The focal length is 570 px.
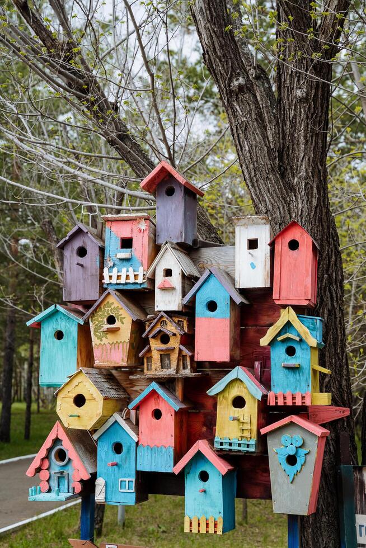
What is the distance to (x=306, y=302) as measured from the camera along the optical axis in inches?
127

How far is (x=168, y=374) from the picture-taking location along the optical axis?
3412 mm

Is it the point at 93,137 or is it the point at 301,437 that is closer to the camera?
the point at 301,437

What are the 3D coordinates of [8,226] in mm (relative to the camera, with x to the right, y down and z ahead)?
(-4322, -1186, 14148)

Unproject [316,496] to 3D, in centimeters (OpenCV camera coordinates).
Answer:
(74, 123, 314)

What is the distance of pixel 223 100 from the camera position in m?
4.39

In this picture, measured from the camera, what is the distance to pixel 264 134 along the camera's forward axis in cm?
428

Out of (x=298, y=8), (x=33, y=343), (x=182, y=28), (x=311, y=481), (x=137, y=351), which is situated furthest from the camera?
(x=33, y=343)

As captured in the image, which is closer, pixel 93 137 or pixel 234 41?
pixel 234 41

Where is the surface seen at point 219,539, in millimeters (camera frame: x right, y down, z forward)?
(532, 3865, 8289)

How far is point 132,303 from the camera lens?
3.69 metres

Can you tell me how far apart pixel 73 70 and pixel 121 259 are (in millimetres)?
1850

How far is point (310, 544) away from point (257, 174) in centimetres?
259

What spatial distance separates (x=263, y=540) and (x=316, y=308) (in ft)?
18.2

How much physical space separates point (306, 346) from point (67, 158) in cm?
326

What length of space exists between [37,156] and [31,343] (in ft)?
38.9

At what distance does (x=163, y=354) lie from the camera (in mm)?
3479

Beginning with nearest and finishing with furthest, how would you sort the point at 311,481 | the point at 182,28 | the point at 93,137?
the point at 311,481
the point at 182,28
the point at 93,137

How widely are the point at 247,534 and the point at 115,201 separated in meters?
5.41

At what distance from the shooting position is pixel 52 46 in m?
4.71

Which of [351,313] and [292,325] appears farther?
[351,313]

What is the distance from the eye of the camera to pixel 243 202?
961 centimetres

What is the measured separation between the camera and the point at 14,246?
14422 mm
